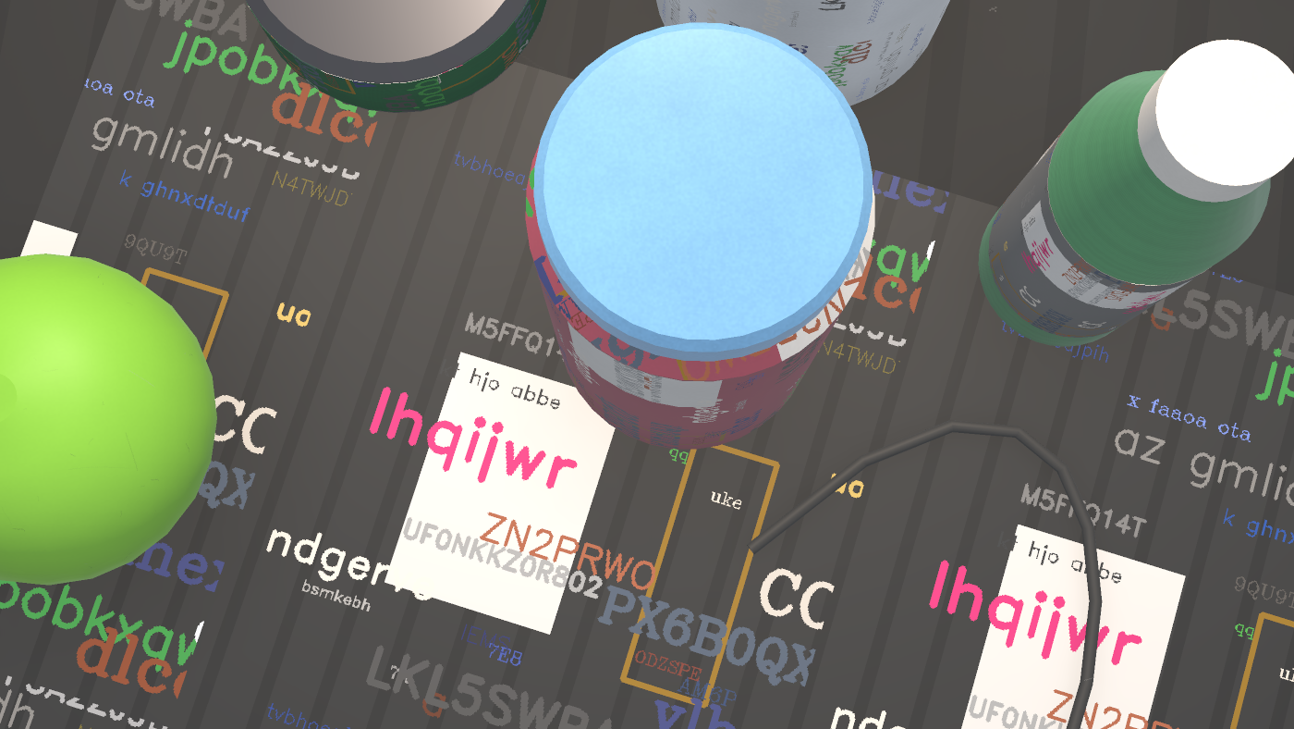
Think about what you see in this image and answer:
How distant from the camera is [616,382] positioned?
1.243 ft

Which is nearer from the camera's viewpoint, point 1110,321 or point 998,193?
point 1110,321

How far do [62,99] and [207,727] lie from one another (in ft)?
0.59

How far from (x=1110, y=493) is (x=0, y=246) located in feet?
1.03

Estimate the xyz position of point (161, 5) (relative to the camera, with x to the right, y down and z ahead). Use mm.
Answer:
(-139, -103, 496)

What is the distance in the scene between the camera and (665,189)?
33.0 centimetres

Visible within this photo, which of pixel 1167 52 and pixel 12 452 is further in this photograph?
pixel 1167 52

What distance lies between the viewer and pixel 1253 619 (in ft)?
1.54

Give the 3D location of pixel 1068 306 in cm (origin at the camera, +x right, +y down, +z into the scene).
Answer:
(10.6, -1.4, 43.5)

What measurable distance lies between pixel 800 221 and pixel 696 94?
0.03m

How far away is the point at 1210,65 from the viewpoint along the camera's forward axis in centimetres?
34.5

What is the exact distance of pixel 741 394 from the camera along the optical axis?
37.4 cm

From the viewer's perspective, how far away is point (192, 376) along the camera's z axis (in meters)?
0.43

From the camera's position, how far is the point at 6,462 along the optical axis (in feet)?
1.31

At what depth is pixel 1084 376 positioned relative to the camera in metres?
0.48

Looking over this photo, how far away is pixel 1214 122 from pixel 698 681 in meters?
0.21

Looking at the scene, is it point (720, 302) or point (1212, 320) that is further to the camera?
point (1212, 320)
